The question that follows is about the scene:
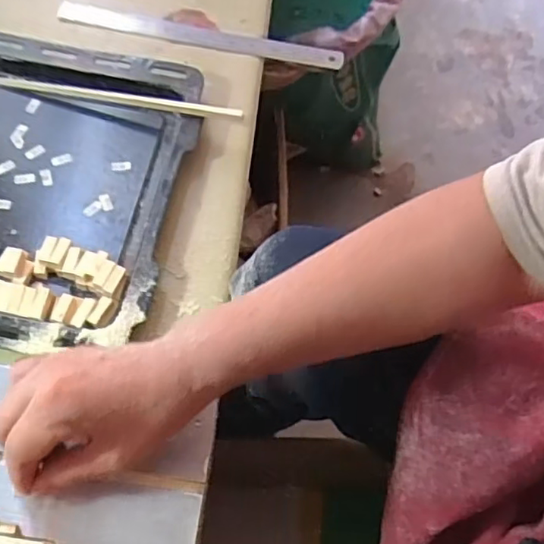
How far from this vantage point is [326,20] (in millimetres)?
1406

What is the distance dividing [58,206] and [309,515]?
1.540 feet

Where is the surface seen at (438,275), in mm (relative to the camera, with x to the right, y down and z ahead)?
(93, 5, 346)

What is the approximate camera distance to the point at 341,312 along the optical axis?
346 millimetres

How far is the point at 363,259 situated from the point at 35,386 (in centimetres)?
19.7

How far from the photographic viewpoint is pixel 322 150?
56.84 inches

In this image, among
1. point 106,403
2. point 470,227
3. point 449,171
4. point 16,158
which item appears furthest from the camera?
point 449,171

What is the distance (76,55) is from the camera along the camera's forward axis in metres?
0.665

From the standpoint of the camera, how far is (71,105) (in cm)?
65.4

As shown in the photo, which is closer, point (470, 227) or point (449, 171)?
point (470, 227)

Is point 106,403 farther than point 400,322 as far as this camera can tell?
No

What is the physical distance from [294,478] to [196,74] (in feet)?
1.604

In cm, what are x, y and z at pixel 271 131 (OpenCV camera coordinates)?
(-0.9, -28.4, 133.9)

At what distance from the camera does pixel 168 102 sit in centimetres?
63.1

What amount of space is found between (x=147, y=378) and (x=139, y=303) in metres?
0.199

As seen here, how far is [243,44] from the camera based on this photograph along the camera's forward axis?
28.58 inches

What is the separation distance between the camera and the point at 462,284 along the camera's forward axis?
1.146 feet

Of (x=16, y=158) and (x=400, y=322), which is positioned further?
(x=16, y=158)

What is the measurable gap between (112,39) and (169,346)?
1.673 ft

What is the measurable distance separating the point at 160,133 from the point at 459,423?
16.90 inches

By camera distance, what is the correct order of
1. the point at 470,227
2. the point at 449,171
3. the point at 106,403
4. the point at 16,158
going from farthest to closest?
the point at 449,171 → the point at 16,158 → the point at 470,227 → the point at 106,403

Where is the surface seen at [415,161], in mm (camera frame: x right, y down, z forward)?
(340, -249, 1542)

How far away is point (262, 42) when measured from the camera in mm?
721
